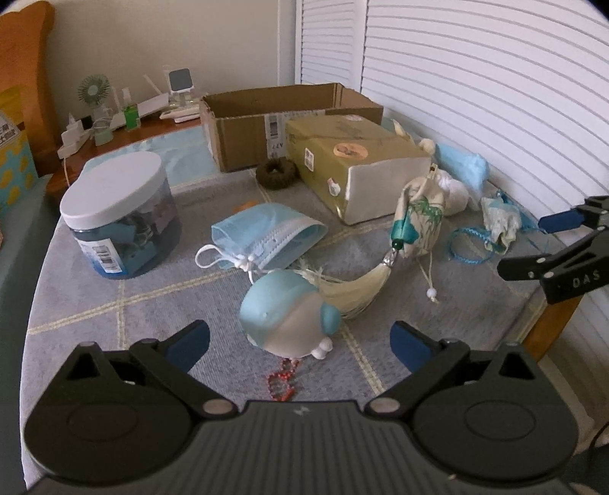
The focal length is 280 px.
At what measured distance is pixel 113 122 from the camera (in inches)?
26.87

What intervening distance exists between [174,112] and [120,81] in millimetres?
326

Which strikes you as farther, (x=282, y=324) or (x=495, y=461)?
(x=282, y=324)

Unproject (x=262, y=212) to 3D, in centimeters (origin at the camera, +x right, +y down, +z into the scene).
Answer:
(-3.0, -3.3, 21.3)

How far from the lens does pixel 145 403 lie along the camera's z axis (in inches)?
2.15

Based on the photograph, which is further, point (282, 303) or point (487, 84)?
point (487, 84)

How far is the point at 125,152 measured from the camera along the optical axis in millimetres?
390

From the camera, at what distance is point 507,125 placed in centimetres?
28.6

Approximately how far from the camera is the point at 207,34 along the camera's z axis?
703 millimetres

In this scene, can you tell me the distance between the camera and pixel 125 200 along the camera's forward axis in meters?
0.17

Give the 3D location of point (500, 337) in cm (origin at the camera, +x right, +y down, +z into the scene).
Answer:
(14.5, 5.9, 16.3)

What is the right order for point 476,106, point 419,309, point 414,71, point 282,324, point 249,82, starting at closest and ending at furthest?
point 282,324 < point 419,309 < point 476,106 < point 414,71 < point 249,82

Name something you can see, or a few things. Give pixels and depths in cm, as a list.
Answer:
- cream tassel (357, 293): 18.2 cm
- grey cloth (94, 335): 16.3 cm

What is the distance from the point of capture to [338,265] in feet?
0.71

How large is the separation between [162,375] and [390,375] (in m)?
0.13

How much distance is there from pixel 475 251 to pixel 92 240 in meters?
0.32

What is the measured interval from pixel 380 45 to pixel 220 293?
0.57m

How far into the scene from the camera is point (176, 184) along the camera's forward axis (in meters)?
0.31
